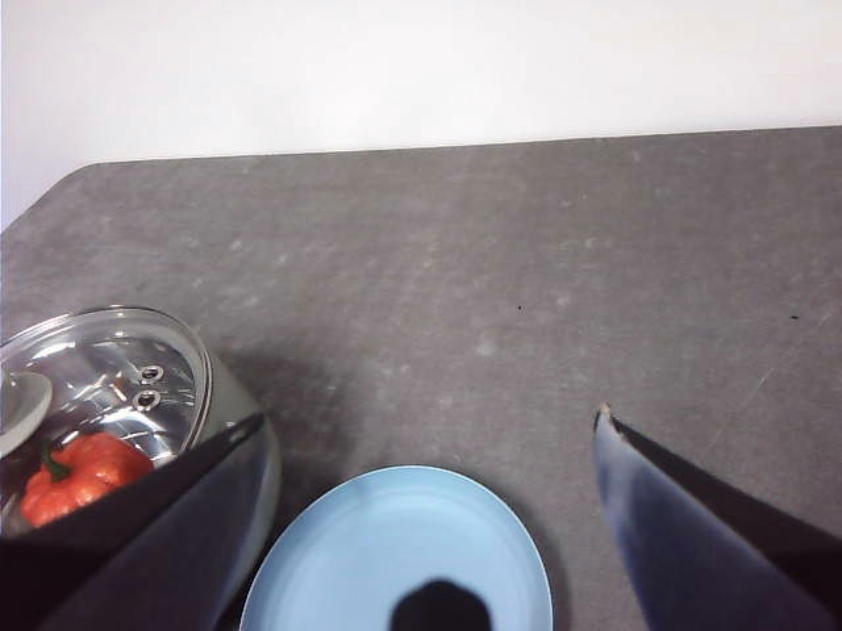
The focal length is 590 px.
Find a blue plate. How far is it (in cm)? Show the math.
Location: (399, 529)
Edges: (272, 548), (534, 548)
Size in the image = 534 − 272 = 262 px
Physical size ≈ 18.1 cm
Distance from the camera = focal length × physical size ÷ size in the image = 590 × 18.1 ÷ 262 = 40.8 cm
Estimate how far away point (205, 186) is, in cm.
85.1
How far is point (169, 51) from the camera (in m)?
0.798
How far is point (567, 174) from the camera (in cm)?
68.7
